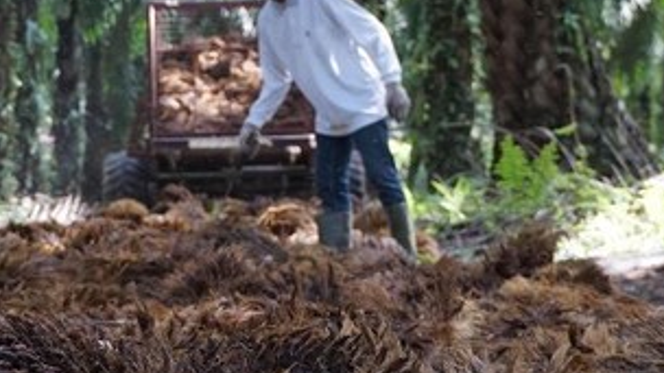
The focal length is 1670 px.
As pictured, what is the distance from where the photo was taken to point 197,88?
54.1ft

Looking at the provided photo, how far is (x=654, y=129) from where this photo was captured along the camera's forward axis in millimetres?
35390

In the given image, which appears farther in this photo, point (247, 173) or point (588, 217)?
point (247, 173)

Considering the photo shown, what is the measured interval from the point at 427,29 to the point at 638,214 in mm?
6542

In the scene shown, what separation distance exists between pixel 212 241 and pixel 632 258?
8.83ft

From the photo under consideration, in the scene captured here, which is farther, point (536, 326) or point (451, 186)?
point (451, 186)

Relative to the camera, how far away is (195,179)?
1580 cm

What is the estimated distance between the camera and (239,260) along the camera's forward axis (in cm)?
535

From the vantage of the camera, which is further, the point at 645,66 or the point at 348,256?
the point at 645,66

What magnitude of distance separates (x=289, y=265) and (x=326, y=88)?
3662 mm

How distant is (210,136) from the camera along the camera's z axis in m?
15.9

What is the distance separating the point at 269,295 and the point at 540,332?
1.02m

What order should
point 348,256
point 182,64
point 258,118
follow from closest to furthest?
1. point 348,256
2. point 258,118
3. point 182,64

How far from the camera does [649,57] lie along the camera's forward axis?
32.7 meters

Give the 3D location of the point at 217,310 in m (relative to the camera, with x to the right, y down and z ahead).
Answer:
(-0.28, 0.31, 4.12)

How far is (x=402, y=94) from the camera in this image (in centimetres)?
902

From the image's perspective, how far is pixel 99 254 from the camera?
589 centimetres

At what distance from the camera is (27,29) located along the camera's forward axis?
2356 cm

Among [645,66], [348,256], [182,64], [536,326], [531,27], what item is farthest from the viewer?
[645,66]

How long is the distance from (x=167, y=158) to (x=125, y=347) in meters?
12.5

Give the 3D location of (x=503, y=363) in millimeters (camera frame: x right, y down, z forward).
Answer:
(345, 356, 3360)

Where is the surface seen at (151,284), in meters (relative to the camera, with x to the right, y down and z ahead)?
(-0.55, 0.30, 5.03)

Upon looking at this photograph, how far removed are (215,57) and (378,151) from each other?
26.3 ft
